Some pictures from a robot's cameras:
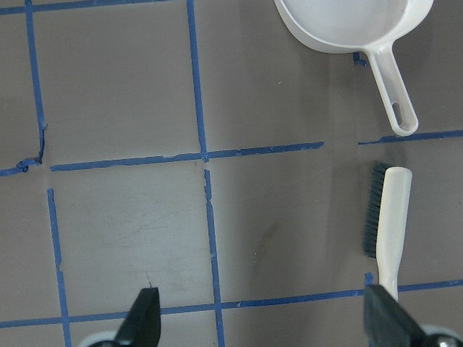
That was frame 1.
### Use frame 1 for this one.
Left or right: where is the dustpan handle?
Right.

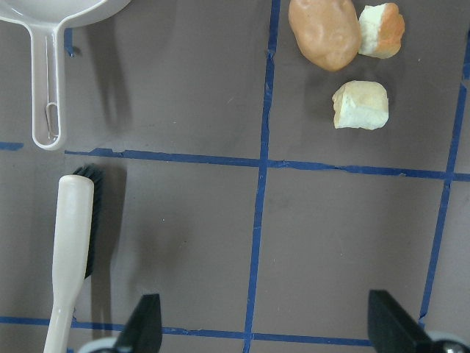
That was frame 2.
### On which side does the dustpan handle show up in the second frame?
Left.

